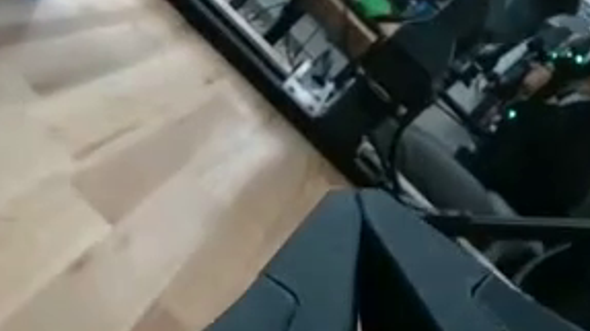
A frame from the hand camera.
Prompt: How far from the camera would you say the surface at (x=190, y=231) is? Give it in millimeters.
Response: 434

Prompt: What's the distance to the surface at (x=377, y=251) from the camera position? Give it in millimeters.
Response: 85

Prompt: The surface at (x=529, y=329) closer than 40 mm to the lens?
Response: No.

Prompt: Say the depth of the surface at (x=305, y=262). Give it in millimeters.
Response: 78

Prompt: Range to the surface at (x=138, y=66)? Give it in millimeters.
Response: 550

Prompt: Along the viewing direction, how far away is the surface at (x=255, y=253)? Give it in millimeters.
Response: 479

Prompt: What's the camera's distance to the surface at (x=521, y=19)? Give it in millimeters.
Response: 446

